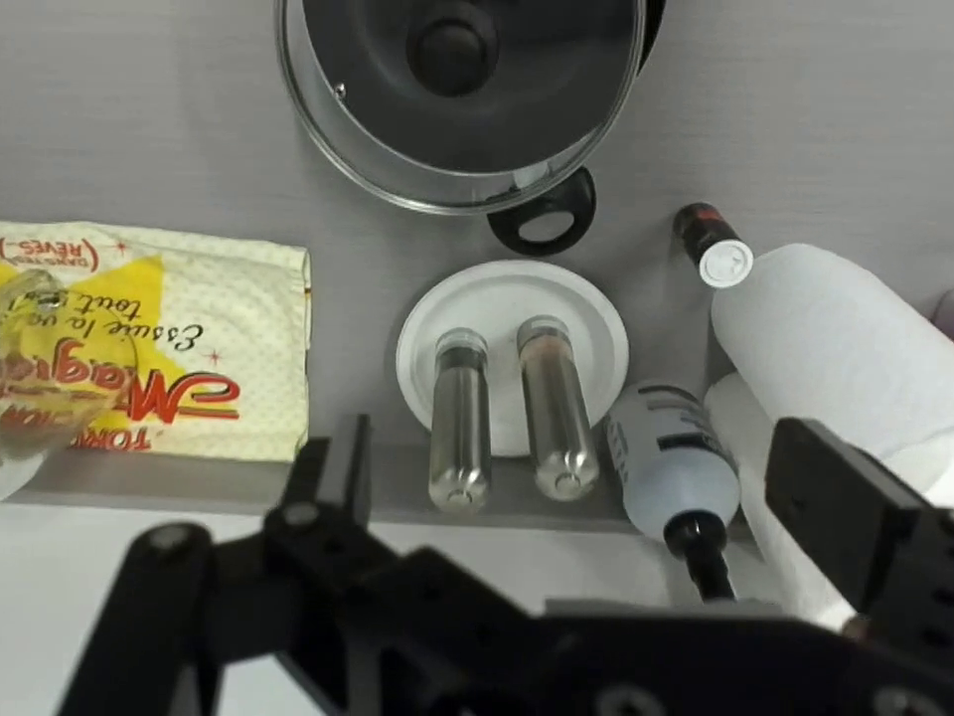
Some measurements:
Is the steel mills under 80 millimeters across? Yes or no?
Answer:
yes
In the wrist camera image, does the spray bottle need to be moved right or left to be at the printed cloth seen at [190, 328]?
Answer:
left
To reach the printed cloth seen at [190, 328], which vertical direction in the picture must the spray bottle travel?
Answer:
up
